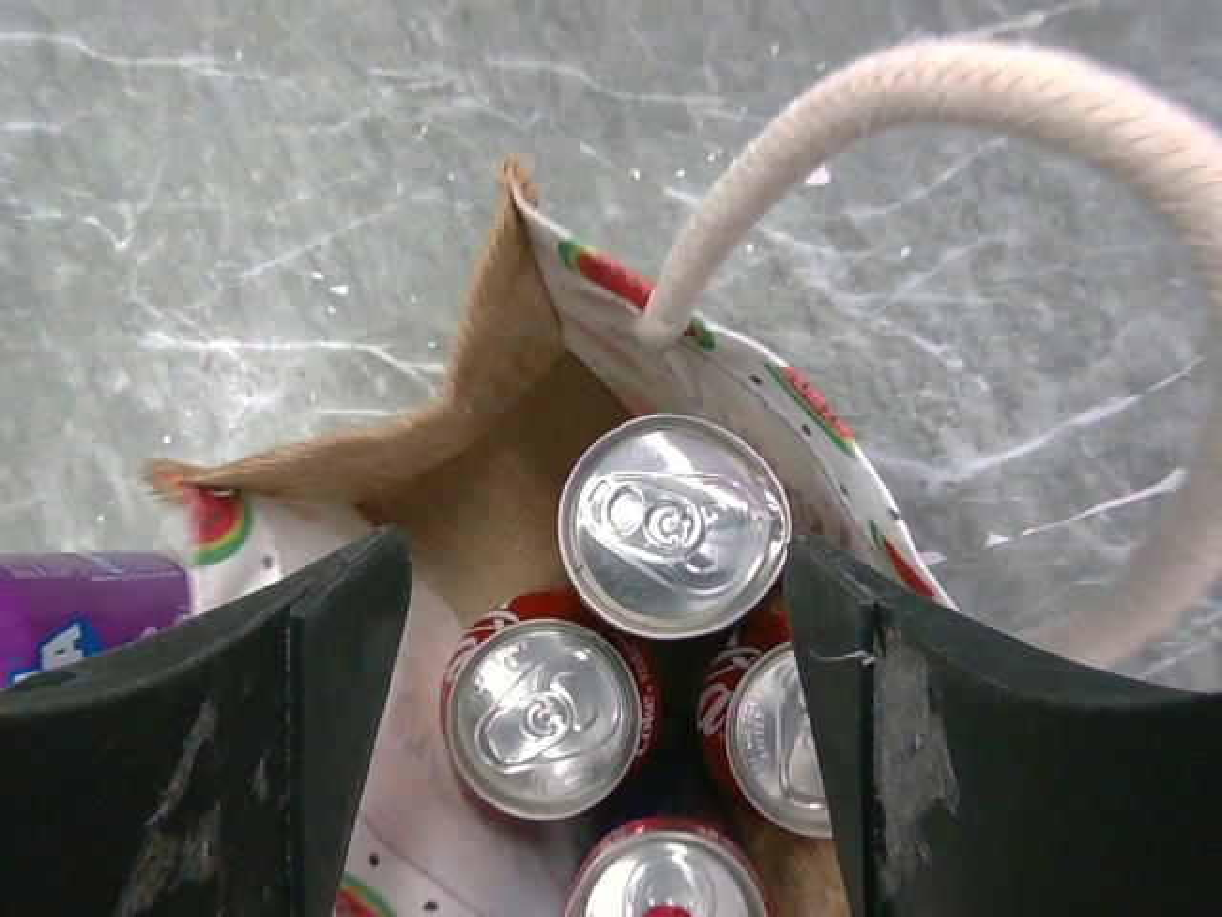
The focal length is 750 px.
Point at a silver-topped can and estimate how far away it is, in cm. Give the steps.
Position in the image: (676, 526)
Opposite edges: (590, 447), (751, 608)
Apparent span = √((751 − 590)² + (608 − 447)²) = 228 px
Actual span ≈ 5.4 cm
Distance from the camera = focal length × actual span / apparent span = 750 × 5.4 / 228 = 17.8 cm
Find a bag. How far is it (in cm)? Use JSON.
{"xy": [461, 469], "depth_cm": 32.4}
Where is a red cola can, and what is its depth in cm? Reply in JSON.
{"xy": [548, 696], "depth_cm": 20.5}
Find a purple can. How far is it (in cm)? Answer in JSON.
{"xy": [69, 606], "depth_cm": 24.6}
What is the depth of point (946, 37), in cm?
34.6
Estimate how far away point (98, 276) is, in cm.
34.1
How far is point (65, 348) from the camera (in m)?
0.338
